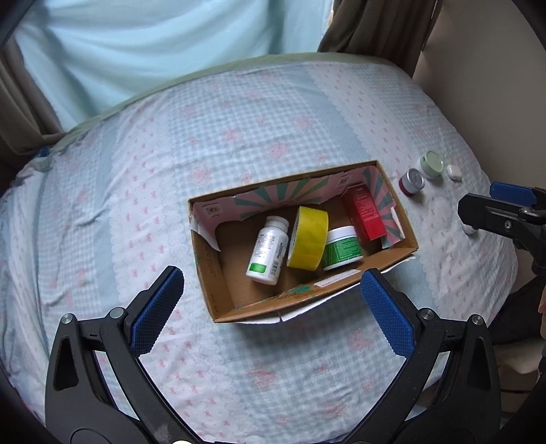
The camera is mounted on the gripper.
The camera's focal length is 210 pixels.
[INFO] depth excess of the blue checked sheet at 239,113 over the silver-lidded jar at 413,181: 9.1 cm.
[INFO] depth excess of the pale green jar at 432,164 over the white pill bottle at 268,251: 9.1 cm.
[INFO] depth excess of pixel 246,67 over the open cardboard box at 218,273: 24.1 cm.
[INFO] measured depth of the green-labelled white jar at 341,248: 29.9 cm.
